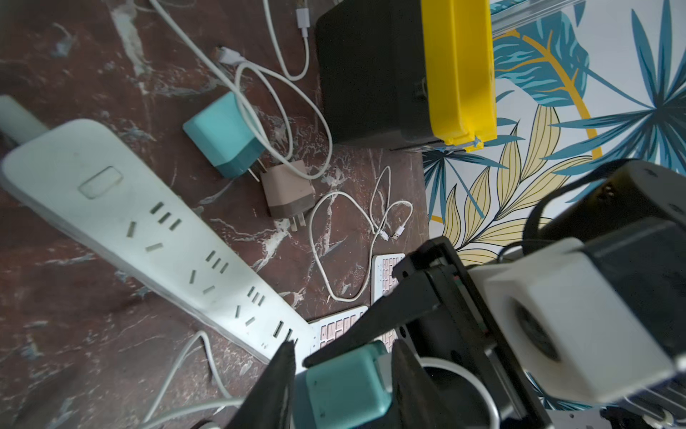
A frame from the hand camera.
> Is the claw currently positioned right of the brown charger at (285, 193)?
Yes
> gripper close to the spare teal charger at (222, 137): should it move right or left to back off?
right
